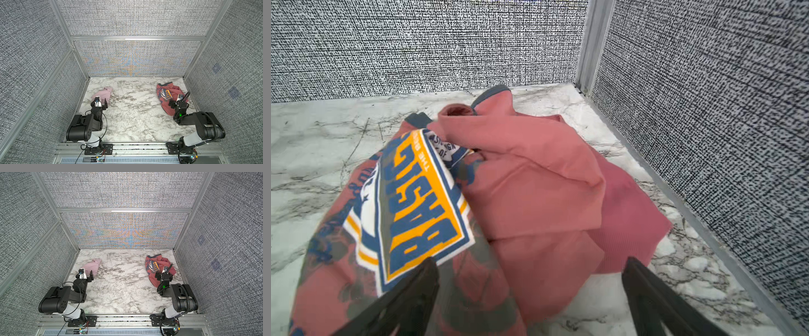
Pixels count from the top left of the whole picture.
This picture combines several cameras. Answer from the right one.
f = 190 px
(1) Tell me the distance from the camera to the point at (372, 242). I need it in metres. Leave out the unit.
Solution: 0.120
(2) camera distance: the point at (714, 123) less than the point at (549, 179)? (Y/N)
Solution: N.
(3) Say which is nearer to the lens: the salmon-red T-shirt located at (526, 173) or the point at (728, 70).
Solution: salmon-red T-shirt located at (526, 173)
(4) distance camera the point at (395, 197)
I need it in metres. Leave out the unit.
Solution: 0.130
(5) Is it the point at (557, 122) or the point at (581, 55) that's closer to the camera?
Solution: point at (557, 122)
